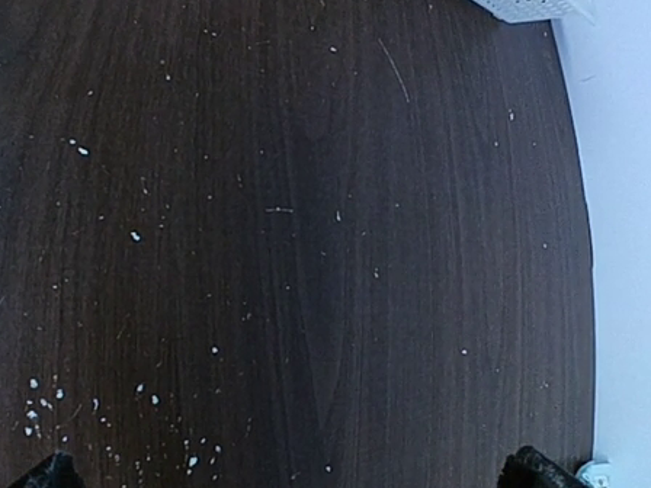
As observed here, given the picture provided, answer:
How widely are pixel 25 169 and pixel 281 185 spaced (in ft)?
0.478

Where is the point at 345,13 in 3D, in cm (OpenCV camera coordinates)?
(1.7, -17.4, 34.6)

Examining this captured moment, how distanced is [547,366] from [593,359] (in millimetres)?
132

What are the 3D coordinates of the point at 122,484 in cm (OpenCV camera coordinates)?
(-9.8, 12.1, 21.1)

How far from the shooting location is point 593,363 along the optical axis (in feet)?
1.767

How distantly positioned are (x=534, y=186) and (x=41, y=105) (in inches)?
17.79

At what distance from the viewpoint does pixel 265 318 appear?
0.272m

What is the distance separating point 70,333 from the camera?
0.680ft

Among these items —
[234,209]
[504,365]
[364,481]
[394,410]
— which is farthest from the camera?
[504,365]

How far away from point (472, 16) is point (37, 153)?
1.435ft

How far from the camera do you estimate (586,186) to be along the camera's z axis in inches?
22.75

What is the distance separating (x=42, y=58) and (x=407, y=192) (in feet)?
0.847

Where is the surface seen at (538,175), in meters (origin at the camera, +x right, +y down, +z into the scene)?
(0.230, -0.072, 0.494)

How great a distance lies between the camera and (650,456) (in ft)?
1.544

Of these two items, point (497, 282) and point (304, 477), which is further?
point (497, 282)

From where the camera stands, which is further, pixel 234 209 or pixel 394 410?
pixel 394 410

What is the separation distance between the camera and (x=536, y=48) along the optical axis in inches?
21.78

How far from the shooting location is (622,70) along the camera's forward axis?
0.536m

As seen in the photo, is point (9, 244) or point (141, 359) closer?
point (9, 244)

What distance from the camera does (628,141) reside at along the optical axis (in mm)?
534

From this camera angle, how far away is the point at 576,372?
50.4 cm

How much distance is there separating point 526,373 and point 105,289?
15.00 inches

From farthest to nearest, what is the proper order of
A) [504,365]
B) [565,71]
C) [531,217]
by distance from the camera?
[565,71] > [531,217] > [504,365]
